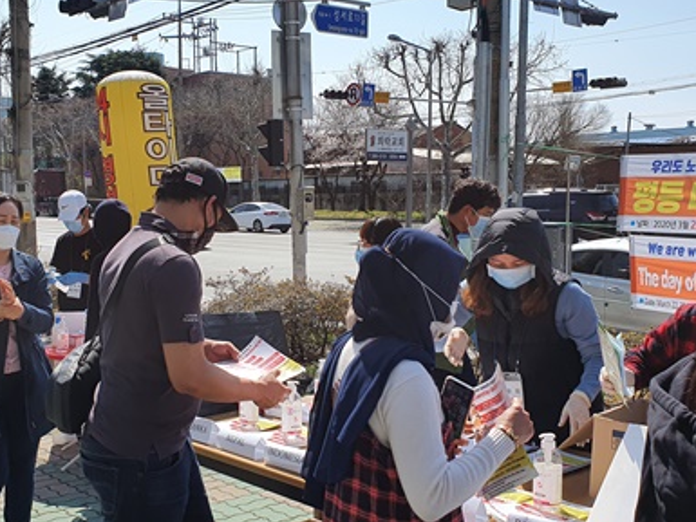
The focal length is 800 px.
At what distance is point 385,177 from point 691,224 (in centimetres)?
3915

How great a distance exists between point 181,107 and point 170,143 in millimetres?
42280

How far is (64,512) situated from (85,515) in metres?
0.17

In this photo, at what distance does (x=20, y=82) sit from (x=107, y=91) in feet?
5.51

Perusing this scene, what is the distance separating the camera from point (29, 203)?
1118cm

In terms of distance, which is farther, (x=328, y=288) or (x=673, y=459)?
(x=328, y=288)

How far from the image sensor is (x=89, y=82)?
2007 inches

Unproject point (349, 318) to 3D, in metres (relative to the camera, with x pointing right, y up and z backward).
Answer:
(0.01, -0.25, -3.41)

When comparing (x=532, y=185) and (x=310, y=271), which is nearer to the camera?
(x=310, y=271)

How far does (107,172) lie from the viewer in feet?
34.7

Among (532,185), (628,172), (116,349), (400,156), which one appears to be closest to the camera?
(116,349)

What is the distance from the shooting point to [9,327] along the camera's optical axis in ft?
12.5

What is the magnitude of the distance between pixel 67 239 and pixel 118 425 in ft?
13.2

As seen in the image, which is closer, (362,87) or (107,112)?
(107,112)

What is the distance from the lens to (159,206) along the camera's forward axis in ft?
8.68

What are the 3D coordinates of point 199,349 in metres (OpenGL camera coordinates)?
(-0.46, -0.27, -2.42)

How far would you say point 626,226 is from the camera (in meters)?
6.90

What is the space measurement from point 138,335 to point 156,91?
849cm

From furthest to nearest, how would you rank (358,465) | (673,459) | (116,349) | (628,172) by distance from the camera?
(628,172)
(116,349)
(358,465)
(673,459)

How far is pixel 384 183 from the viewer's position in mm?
44884

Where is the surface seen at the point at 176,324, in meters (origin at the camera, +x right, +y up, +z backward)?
(-0.52, -0.19, -2.38)

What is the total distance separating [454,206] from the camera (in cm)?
494

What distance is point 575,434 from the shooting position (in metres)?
2.91
